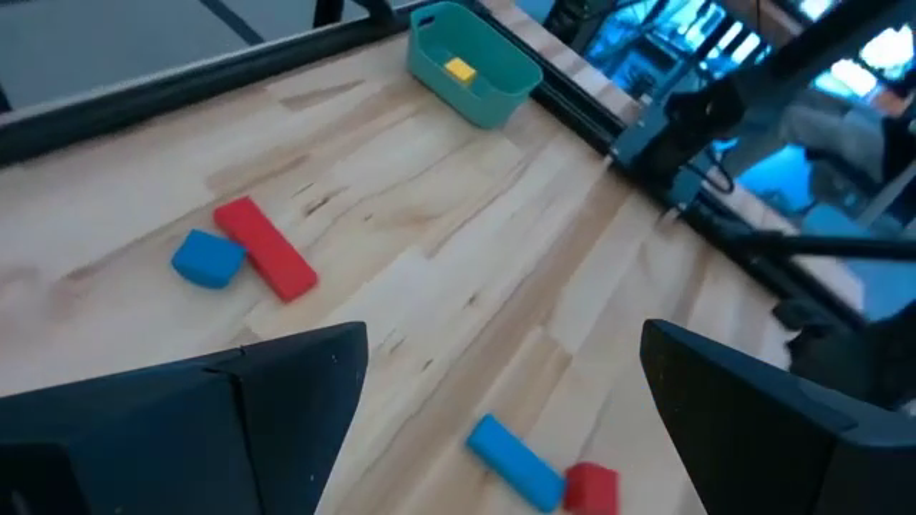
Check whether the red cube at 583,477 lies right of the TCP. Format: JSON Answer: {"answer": true}
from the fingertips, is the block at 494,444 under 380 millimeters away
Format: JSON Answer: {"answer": true}
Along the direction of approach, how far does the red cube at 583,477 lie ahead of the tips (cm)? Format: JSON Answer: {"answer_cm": 16.4}
